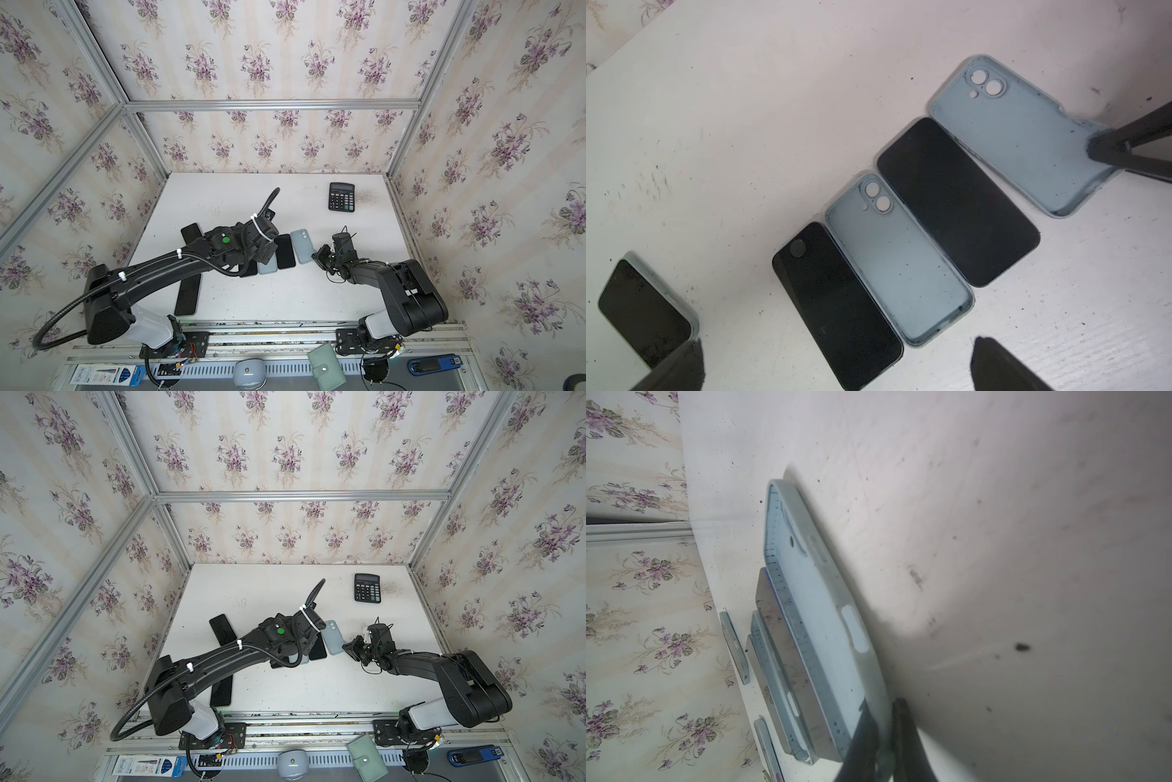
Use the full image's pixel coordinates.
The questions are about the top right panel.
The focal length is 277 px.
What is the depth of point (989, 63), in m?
0.274
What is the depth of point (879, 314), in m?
0.259
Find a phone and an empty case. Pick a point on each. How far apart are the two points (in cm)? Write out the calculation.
Phone: at (957, 202), depth ≈ 25.7 cm
Empty case: at (1022, 138), depth ≈ 25.4 cm
Gap across the image ≈ 8.0 cm
Depth gap = 25.7 − 25.4 = 0.3 cm
Straight-line distance = √(gap across the image² + depth gap²) = √(8.0² + 0.3²) = 8.0 cm
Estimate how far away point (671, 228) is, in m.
0.362
